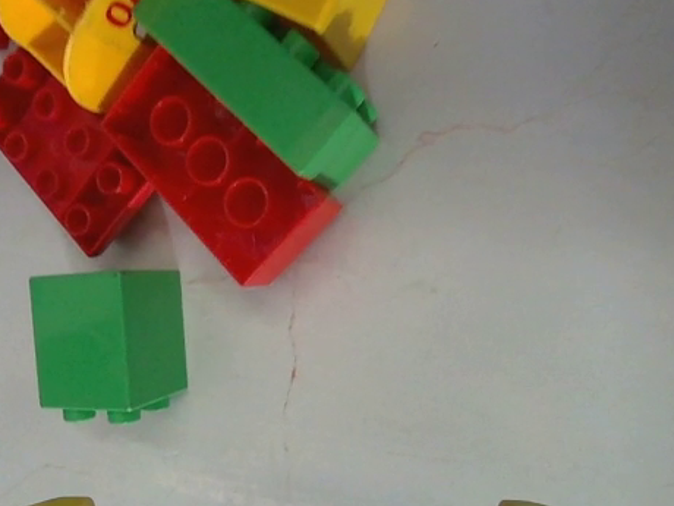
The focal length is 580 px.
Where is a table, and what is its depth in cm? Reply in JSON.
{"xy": [556, 336], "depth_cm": 14.7}
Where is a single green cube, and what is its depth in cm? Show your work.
Pixel: (109, 341)
Opposite edges: (35, 352), (183, 341)
Apparent span = sqrt((183 - 35)^2 + (352 - 341)^2) = 148 px
Physical span ≈ 4.3 cm
Distance from the camera = focal length * physical span / apparent span = 580 * 4.3 / 148 = 16.9 cm
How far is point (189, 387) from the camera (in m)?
0.185
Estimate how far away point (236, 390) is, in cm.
18.0
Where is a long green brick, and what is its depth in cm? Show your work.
Pixel: (255, 72)
Opposite edges: (226, 105), (295, 31)
Apparent span = sqrt((295 - 226)^2 + (105 - 31)^2) = 101 px
Physical span ≈ 2.4 cm
Distance from the camera = focal length * physical span / apparent span = 580 * 2.4 / 101 = 13.8 cm
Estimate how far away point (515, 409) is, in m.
0.152
